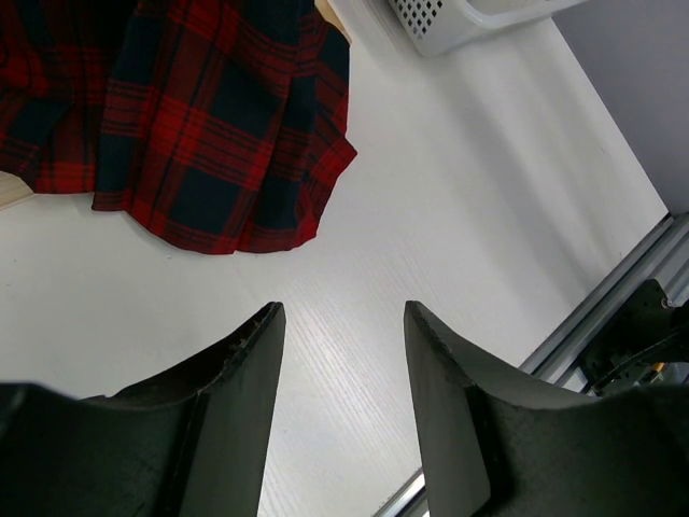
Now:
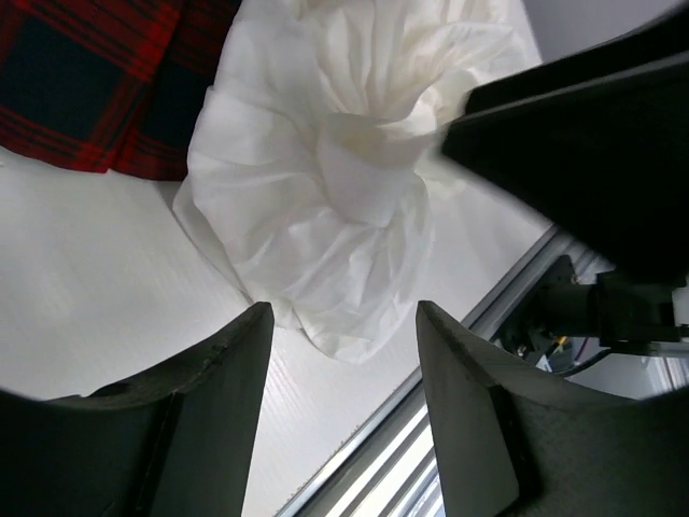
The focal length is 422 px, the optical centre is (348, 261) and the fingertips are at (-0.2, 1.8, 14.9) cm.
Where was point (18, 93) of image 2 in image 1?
[183, 212]
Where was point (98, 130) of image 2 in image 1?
[227, 227]
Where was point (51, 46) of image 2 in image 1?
[200, 181]
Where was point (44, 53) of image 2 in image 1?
[197, 186]
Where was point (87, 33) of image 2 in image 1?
[220, 170]
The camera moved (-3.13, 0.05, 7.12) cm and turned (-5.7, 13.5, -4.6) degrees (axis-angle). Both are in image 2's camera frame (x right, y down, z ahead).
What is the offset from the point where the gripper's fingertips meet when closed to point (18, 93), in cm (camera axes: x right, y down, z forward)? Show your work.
In image 1: (183, 212)
Lens distortion: small
Corrected for the turn = (183, 212) rotated by (5.7, -13.5, 4.6) degrees = (56, 139)
Shift in y = 139 - 93 = 46 px
Pixels from centre = 139 - 261 = -122 px
Depth = (focal length * move down - pixels from centre * move ahead) / shift = (422 * 0.05 - (-122) * 7.12) / 46 = (21.1 - (-868.64)) / 46 = 889.74 / 46 = 19.3 cm
Right of the camera ≈ -15.3 cm
Down from the camera ≈ -7.8 cm
From the fingertips = (right, down, depth) - fingertips = (-15.3, -7.8, 19.3) - (-0.2, 1.8, 14.9) = (-15.1, -9.6, 4.4) cm
Would closing now pinch that exact spot? no
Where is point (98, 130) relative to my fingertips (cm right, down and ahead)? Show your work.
In image 1: (227, 227)
Lens distortion: small
Corrected for the turn = (227, 227) rotated by (5.7, -13.5, 4.6) degrees = (112, 163)
Shift in y = 163 - 130 = 33 px
Pixels from centre = 163 - 261 = -98 px
Depth = (focal length * move down - pixels from centre * move ahead) / shift = (422 * 0.05 - (-98) * 7.12) / 33 = (21.1 - (-697.76)) / 33 = 718.86 / 33 = 21.8 cm
Right of the camera ≈ -13.1 cm
Down from the camera ≈ -6.9 cm
From the fingertips = (right, down, depth) - fingertips = (-13.1, -6.9, 21.8) - (-0.2, 1.8, 14.9) = (-12.9, -8.7, 6.9) cm
Would closing now pinch that exact spot? no
